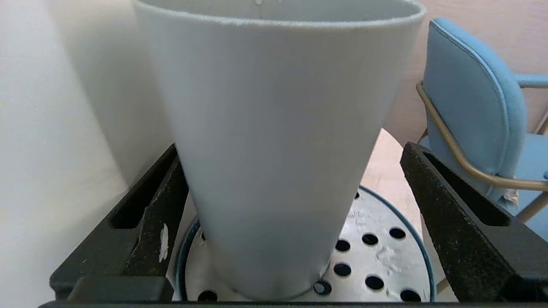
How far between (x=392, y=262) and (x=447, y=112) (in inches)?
26.59

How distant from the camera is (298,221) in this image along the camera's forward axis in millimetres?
93

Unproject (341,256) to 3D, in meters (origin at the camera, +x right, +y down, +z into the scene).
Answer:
(0.034, 0.052, 0.142)

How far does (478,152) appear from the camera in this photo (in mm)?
556

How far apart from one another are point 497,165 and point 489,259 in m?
0.581

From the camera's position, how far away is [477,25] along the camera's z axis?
2.975 feet

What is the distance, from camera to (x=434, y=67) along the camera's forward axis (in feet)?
2.437

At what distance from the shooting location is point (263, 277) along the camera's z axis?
4.73 inches

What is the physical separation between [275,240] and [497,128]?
1.853ft

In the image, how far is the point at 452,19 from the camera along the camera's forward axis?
911 millimetres

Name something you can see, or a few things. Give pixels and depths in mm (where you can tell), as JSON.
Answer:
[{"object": "grey-green cup", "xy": [274, 145]}, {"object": "round perforated drip tray", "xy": [385, 265], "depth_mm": 139}]

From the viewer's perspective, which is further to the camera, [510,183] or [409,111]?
[409,111]

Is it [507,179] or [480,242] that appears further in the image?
[507,179]

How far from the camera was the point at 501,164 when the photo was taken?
518 mm

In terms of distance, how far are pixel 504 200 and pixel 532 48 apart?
2.052ft

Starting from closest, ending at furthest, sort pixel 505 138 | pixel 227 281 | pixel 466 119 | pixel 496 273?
pixel 496 273 → pixel 227 281 → pixel 505 138 → pixel 466 119

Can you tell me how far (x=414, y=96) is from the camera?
1055 millimetres

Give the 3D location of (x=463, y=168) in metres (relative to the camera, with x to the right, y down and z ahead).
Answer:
(0.401, 0.027, 0.586)
